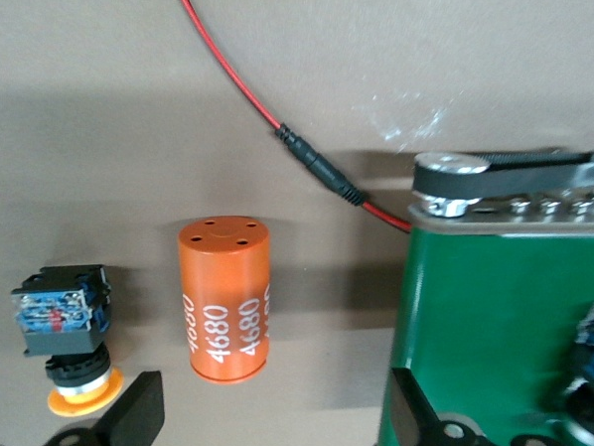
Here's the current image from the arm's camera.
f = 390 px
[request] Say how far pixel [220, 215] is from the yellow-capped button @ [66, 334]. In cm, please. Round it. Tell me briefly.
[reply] From pixel [220, 215] to the yellow-capped button @ [66, 334] it is 10 centimetres.
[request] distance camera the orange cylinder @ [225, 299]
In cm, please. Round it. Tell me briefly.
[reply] The distance from the camera to the orange cylinder @ [225, 299] is 19 centimetres.
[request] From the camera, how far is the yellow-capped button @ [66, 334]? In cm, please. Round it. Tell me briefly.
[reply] The distance from the camera to the yellow-capped button @ [66, 334] is 20 centimetres.
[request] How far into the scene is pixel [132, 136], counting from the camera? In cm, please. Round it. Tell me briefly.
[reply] The camera is separated from pixel [132, 136] by 19 centimetres.
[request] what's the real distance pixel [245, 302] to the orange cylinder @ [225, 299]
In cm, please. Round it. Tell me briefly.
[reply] Between pixel [245, 302] and the orange cylinder @ [225, 299], the distance is 1 centimetre.
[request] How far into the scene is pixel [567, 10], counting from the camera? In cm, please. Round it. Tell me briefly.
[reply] Looking through the camera, pixel [567, 10] is about 19 centimetres away.
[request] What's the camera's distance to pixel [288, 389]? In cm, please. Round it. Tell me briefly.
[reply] Relative to the camera, pixel [288, 389] sits at a depth of 27 centimetres.
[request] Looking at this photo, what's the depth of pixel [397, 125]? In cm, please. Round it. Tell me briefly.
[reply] Along the camera's viewing axis, pixel [397, 125] is 20 centimetres out.
